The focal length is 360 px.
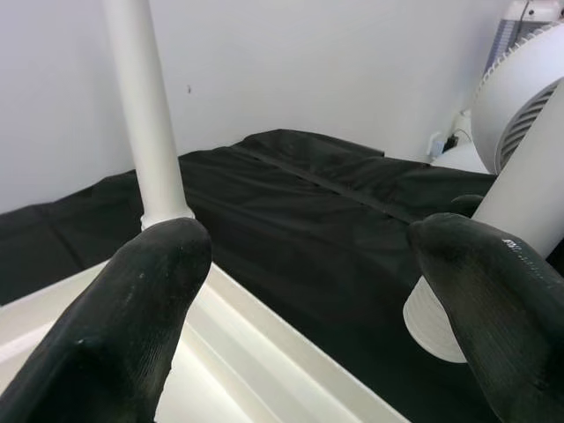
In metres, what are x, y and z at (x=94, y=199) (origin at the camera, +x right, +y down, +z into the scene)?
(-0.240, -0.013, 0.452)

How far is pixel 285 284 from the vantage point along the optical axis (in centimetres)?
33.0

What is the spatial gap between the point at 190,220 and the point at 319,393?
193 millimetres

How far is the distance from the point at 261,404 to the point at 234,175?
1.121ft

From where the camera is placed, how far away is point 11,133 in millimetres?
372

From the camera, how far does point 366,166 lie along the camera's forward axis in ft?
1.837

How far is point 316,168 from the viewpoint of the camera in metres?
0.572

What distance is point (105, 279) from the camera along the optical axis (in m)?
0.064

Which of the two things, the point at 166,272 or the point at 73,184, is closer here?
the point at 166,272

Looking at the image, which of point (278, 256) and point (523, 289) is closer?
point (523, 289)

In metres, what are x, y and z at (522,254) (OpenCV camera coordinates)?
(0.045, 0.008, 0.066)

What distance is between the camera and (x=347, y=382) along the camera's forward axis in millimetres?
229

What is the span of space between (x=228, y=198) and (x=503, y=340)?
41.0 cm

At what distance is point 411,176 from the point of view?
20.49 inches

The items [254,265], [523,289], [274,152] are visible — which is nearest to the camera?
[523,289]

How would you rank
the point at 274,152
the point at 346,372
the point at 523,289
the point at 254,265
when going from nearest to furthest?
the point at 523,289, the point at 346,372, the point at 254,265, the point at 274,152

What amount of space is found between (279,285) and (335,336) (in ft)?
0.232

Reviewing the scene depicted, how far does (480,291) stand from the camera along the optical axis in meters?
0.072

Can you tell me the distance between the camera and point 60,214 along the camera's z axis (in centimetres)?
42.9

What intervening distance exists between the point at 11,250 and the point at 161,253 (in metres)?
0.398

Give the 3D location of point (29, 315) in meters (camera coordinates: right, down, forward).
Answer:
(-0.209, 0.087, 0.292)

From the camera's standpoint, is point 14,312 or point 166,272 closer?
point 166,272

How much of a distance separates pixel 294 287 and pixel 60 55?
13.52 inches
